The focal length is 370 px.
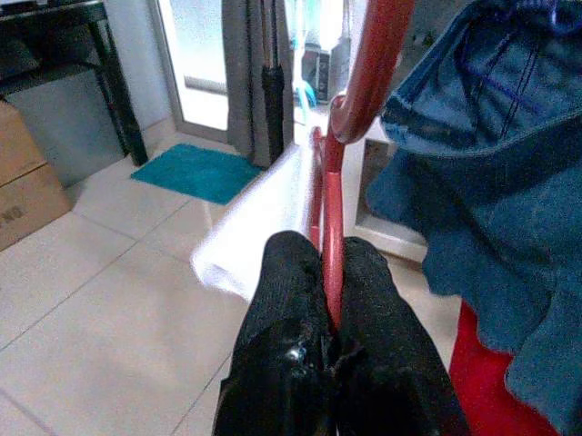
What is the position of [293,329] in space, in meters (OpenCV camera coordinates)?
(0.000, 0.019, 0.061)

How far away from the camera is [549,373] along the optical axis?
12.98 inches

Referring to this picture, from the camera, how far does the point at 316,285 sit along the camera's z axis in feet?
0.234

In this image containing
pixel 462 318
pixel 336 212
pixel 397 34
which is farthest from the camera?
pixel 462 318

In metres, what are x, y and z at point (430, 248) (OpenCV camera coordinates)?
(0.208, 0.053, 0.553)

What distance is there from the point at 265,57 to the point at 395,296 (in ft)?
1.505

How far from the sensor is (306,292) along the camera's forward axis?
0.224ft

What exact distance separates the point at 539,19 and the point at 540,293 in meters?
0.260

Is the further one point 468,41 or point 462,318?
point 462,318

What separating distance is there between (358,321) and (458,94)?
17.90 inches

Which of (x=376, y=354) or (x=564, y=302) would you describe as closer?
(x=376, y=354)

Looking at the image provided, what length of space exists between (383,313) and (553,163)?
12.39 inches

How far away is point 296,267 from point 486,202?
0.365m

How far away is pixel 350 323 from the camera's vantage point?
0.217 feet

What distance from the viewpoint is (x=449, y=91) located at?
44.6cm

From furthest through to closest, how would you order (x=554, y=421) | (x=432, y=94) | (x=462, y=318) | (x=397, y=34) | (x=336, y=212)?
(x=462, y=318) > (x=432, y=94) > (x=554, y=421) > (x=336, y=212) > (x=397, y=34)

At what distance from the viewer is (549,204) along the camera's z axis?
319 millimetres

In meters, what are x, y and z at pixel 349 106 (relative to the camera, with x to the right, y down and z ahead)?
(0.010, -0.019, 0.067)

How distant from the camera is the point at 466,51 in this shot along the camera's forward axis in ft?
1.359

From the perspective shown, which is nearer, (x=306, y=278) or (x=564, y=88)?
(x=306, y=278)

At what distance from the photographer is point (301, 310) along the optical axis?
0.064 metres

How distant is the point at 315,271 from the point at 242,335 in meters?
0.019

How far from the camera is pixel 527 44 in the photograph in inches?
14.28
